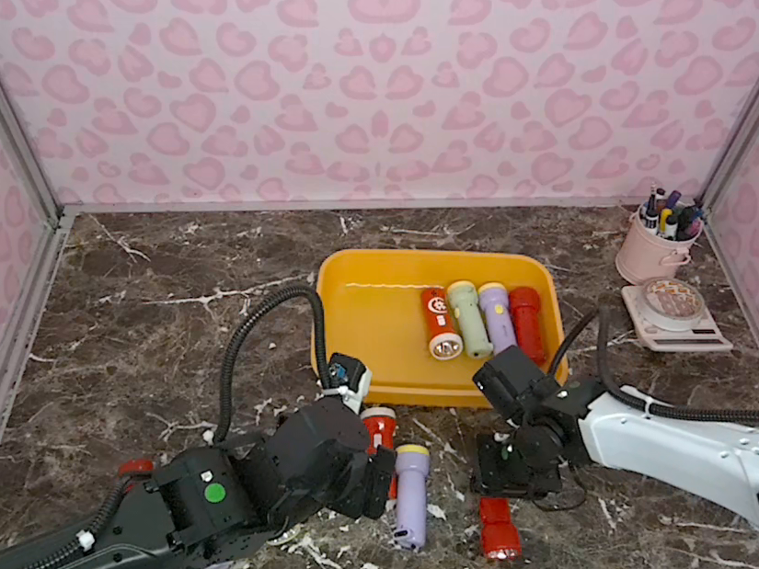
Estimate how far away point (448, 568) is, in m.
0.839
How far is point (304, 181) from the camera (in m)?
1.229
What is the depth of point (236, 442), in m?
0.572
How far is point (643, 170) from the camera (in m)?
1.222
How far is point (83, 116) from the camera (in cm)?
112.1
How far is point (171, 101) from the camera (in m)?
1.105
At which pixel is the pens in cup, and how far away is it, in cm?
(664, 214), 102.1 cm
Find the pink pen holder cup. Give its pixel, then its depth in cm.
(647, 257), 105.3 cm
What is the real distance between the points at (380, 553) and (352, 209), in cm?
59.7
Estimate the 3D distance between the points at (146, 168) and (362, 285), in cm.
43.7
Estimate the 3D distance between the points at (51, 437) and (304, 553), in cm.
39.1
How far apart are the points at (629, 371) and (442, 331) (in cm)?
28.2
